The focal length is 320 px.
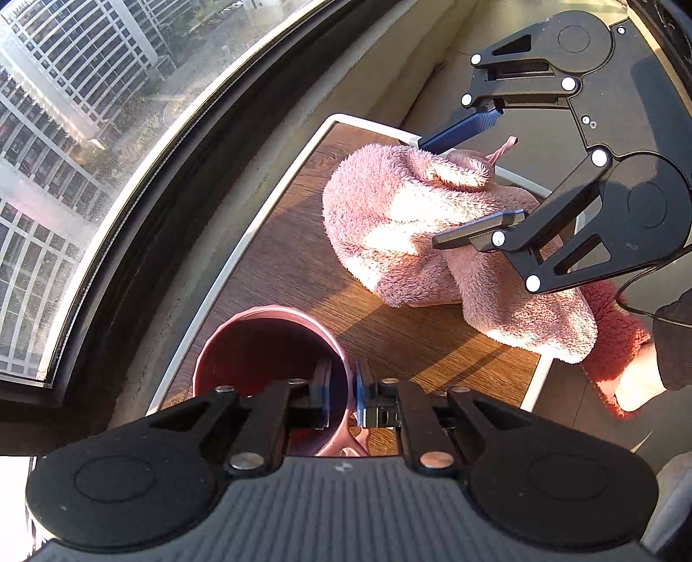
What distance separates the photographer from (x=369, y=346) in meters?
0.247

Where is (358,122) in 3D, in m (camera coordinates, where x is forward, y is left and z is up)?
(0.322, -0.018, 0.182)

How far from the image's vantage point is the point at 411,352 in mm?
241

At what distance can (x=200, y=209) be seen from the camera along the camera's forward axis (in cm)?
32.2

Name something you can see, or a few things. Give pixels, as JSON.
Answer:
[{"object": "fuzzy red slipper", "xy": [614, 346]}, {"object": "dark sleeve", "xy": [675, 342]}, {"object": "pink cup", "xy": [242, 346]}]

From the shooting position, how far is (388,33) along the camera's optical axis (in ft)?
1.436

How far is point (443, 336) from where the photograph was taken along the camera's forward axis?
241 millimetres

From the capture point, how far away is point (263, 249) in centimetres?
28.9

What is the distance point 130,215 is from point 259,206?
142 millimetres

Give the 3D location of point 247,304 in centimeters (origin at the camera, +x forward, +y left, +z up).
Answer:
(27.4, 8.3, -1.5)

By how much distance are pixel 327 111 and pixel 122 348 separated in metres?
0.378

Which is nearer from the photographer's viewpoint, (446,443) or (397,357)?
(446,443)

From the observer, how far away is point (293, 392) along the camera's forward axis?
10.5cm

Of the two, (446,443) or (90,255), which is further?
(90,255)

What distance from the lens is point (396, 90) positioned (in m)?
0.531

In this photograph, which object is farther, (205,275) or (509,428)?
(205,275)

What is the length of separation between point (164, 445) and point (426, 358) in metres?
0.209

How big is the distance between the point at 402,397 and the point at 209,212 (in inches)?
12.08
